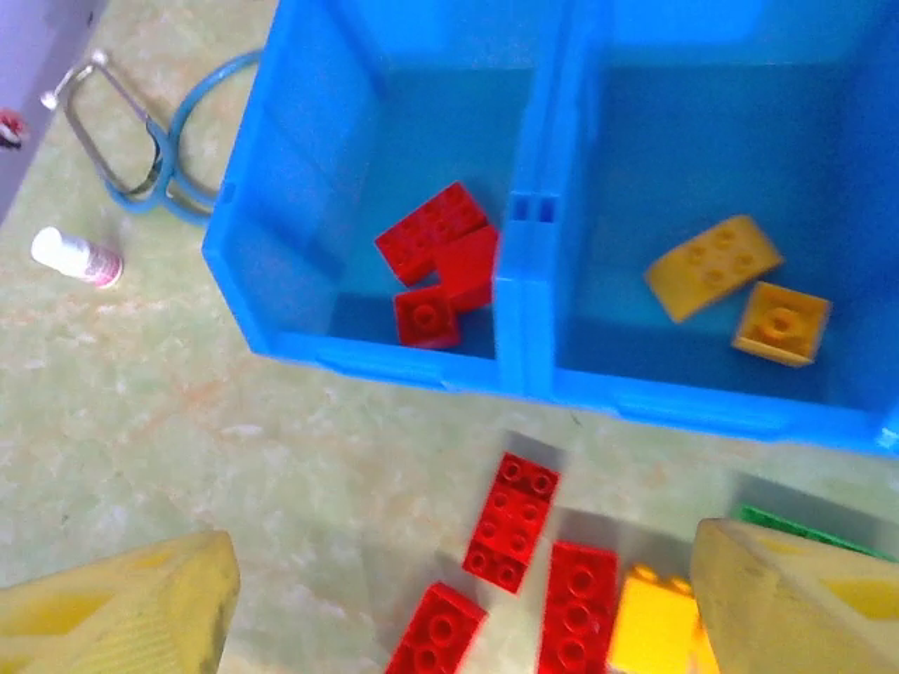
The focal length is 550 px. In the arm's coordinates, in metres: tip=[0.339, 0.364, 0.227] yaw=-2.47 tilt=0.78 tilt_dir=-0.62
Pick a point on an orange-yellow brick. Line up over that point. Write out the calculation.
Orange-yellow brick: pixel (656, 621)
Going straight down, the gripper lands at: (571, 521)
Error right in the picture ≈ 0.036 m
Error up in the picture ≈ -0.043 m
Picture right, in the arm's axes = (cos(yaw), sin(yaw)) = (cos(-2.47), sin(-2.47)) = (-0.783, -0.622)
Picture up, in the arm's axes = (-sin(yaw), cos(yaw)) = (0.622, -0.783)
Move = error right × picture right + error up × picture up = 0.036 × (-0.783, -0.622) + (-0.043) × (0.622, -0.783) = (-0.055, 0.011) m
Goal = tip + move = (0.339, 0.364) + (-0.055, 0.011) = (0.284, 0.375) m
Length of the move = √((-0.055)² + 0.011²) = 0.056 m
Lined up before the move (within 0.02 m)? 0.056 ≥ 0.02, so no
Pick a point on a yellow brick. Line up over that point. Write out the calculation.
Yellow brick: pixel (732, 253)
Going straight down, the gripper lands at: (571, 521)
Error right in the picture ≈ 0.095 m
Error up in the picture ≈ 0.129 m
Picture right, in the arm's axes = (cos(yaw), sin(yaw)) = (cos(-2.47), sin(-2.47)) = (-0.783, -0.622)
Picture up, in the arm's axes = (-sin(yaw), cos(yaw)) = (0.622, -0.783)
Move = error right × picture right + error up × picture up = 0.095 × (-0.783, -0.622) + 0.129 × (0.622, -0.783) = (0.006, -0.160) m
Goal = tip + move = (0.339, 0.364) + (0.006, -0.160) = (0.345, 0.204) m
Length of the move = √(0.006² + (-0.160)²) = 0.160 m
Lined up before the move (within 0.02 m)? 0.160 ≥ 0.02, so no
